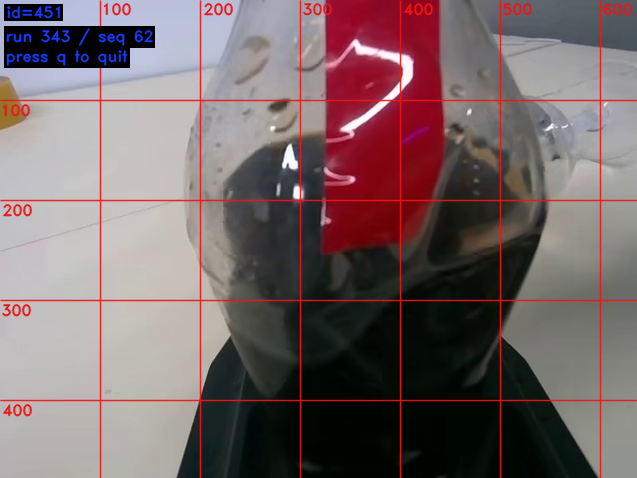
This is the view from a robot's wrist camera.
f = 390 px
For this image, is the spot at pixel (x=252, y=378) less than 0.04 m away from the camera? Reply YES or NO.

NO

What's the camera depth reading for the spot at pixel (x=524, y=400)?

About 0.064 m.

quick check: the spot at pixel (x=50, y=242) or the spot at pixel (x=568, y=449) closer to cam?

Closer: the spot at pixel (x=568, y=449)

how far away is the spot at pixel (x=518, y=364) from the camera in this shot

The depth is 0.071 m.

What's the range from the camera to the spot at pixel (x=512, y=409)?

Its depth is about 0.063 m.

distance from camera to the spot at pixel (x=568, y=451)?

About 0.060 m from the camera.

